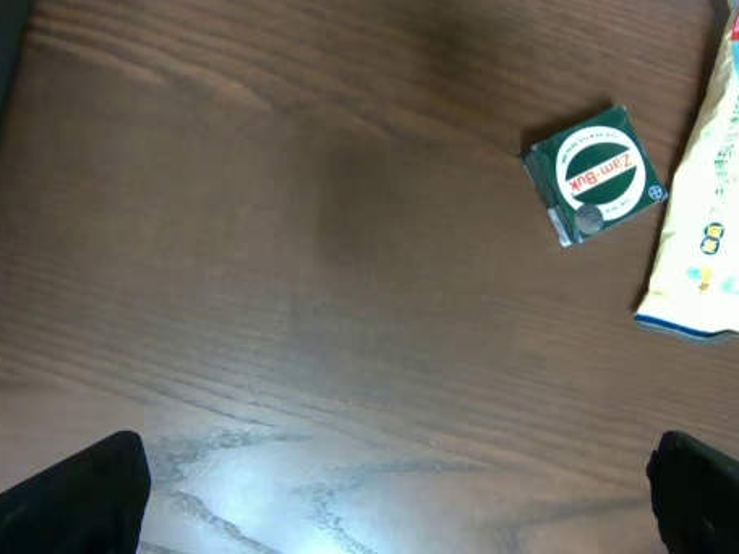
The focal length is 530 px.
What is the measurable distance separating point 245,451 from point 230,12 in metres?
0.255

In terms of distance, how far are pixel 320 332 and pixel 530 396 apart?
0.434ft

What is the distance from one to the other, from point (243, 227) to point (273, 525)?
6.67 inches

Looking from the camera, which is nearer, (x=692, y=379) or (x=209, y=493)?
(x=209, y=493)

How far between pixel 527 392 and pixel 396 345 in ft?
0.280

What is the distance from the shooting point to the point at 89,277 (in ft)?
0.975

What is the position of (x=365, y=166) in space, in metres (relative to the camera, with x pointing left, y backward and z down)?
(0.002, -0.314, -0.066)

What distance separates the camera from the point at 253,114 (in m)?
0.310

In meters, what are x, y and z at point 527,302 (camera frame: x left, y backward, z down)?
(-0.096, -0.317, 0.015)

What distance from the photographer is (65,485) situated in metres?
0.078

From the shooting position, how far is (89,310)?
0.971 ft

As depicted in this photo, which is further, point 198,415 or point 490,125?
point 490,125

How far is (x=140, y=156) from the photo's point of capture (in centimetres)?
30.3

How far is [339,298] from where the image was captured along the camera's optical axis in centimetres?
30.8

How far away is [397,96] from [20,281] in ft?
0.777

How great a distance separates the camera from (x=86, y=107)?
302 mm

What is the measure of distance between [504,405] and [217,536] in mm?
179

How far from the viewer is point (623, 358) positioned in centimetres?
32.0

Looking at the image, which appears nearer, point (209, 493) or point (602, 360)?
point (209, 493)

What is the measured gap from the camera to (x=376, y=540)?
30.2 cm

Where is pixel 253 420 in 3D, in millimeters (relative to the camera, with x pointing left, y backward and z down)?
(65, -300, 81)
